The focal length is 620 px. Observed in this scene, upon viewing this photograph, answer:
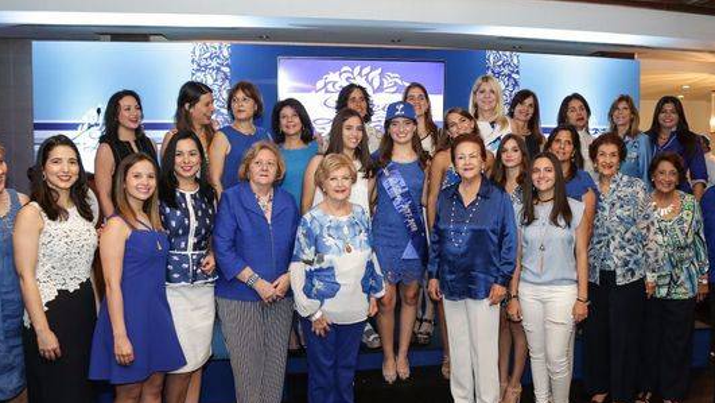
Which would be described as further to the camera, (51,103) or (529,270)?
(51,103)

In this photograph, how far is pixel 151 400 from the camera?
2.89 meters

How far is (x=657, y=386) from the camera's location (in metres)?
3.88

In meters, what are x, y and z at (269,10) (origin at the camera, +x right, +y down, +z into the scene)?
(-0.74, -1.63, 5.29)

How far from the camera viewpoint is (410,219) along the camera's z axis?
11.4ft

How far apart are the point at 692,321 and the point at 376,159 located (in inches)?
86.4

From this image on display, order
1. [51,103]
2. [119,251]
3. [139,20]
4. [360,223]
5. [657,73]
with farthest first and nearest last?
[657,73] → [51,103] → [139,20] → [360,223] → [119,251]

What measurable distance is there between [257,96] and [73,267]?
1531 mm

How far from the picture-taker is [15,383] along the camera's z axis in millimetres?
2683

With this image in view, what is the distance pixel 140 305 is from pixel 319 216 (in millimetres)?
947

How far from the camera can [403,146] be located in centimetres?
360

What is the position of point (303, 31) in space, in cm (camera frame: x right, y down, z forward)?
(-58, -183, 671)

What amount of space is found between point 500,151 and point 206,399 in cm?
242

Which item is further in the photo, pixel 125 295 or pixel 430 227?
pixel 430 227

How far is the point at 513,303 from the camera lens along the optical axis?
3.43 meters

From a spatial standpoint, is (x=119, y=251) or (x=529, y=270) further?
(x=529, y=270)

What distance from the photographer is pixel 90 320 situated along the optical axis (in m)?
2.73

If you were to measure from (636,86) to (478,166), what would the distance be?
5090 mm

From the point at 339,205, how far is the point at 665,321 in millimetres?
2194

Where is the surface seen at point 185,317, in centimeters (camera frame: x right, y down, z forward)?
(-83, 56, 296)

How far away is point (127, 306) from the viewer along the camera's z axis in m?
2.70

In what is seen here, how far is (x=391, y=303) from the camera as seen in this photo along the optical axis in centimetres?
351

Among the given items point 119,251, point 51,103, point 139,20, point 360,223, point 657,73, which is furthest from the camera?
point 657,73
